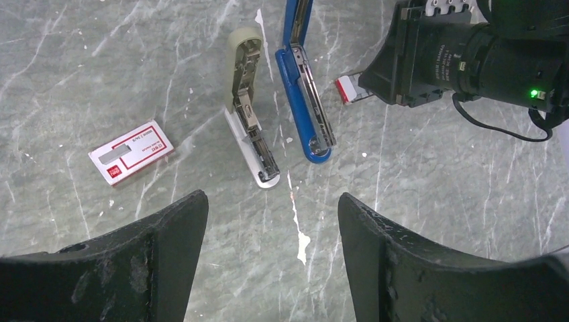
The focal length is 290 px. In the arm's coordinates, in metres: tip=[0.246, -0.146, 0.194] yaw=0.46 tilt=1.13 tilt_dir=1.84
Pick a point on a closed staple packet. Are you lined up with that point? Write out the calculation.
Closed staple packet: at (131, 153)
Spot straight below the gripper: (215, 209)
Gap right in the picture ≈ -0.087 m
Gap up in the picture ≈ 0.052 m
Picture right, in the arm's axes = (cos(yaw), sin(yaw)) = (cos(0.46), sin(0.46)) = (0.896, 0.444)
Picture up, in the arm's axes = (-sin(yaw), cos(yaw)) = (-0.444, 0.896)
Move = gap right × picture right + gap up × picture up = -0.087 × (0.896, 0.444) + 0.052 × (-0.444, 0.896) = (-0.101, 0.008) m
Target = tip + move = (0.246, -0.146) + (-0.101, 0.008) = (0.145, -0.138) m
Distance to move = √((-0.101)² + 0.008²) = 0.101 m
Lined up (within 0.02 m)? 0.101 ≥ 0.02, so no
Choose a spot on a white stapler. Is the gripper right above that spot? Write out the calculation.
White stapler: at (251, 127)
Spot straight below the gripper: (215, 209)
Gap right in the picture ≈ 0.029 m
Gap up in the picture ≈ 0.088 m
Picture right, in the arm's axes = (cos(yaw), sin(yaw)) = (cos(0.46), sin(0.46)) = (0.896, 0.444)
Picture up, in the arm's axes = (-sin(yaw), cos(yaw)) = (-0.444, 0.896)
Move = gap right × picture right + gap up × picture up = 0.029 × (0.896, 0.444) + 0.088 × (-0.444, 0.896) = (-0.013, 0.092) m
Target = tip + move = (0.246, -0.146) + (-0.013, 0.092) = (0.233, -0.054) m
Distance to move = √((-0.013)² + 0.092²) = 0.093 m
Lined up (within 0.02 m)? 0.093 ≥ 0.02, so no
